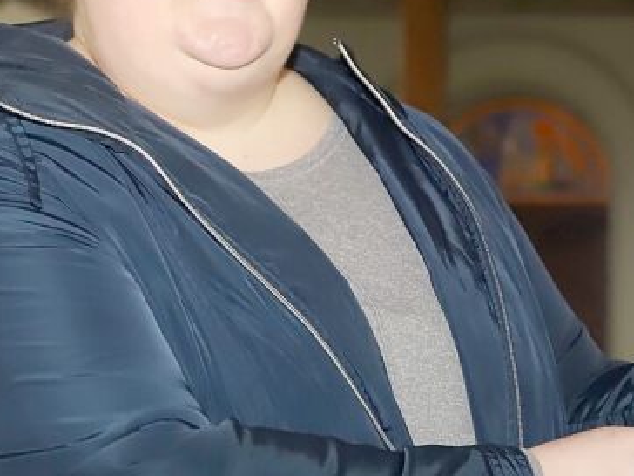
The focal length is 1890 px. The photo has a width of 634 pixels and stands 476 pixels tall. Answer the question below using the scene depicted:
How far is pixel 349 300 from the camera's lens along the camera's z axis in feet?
4.91

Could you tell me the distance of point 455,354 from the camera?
1.61m

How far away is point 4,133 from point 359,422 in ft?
1.13

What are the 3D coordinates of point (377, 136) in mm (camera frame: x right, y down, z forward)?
(56, -93, 1747)

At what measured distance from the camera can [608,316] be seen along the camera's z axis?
14.4 m

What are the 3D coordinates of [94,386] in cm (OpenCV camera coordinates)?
(-15, 10, 129)

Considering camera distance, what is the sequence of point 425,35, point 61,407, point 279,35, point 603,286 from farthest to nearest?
point 603,286
point 425,35
point 279,35
point 61,407

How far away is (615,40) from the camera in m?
14.3

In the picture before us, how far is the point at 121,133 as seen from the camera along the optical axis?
56.2 inches

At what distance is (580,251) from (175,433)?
1353cm

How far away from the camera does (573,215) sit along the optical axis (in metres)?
14.5

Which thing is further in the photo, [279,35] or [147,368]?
[279,35]

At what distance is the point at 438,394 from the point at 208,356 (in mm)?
252

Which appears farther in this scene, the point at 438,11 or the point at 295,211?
the point at 438,11

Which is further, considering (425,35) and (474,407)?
(425,35)

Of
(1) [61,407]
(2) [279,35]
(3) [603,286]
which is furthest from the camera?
(3) [603,286]

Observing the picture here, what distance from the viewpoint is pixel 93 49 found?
160cm

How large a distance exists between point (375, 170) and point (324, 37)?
39.1ft

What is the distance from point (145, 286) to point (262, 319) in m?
0.10

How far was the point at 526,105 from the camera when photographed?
1430 cm

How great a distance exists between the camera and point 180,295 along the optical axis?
4.62 feet

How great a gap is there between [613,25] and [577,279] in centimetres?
202

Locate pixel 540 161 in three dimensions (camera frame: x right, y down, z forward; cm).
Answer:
(170, -58, 1433)
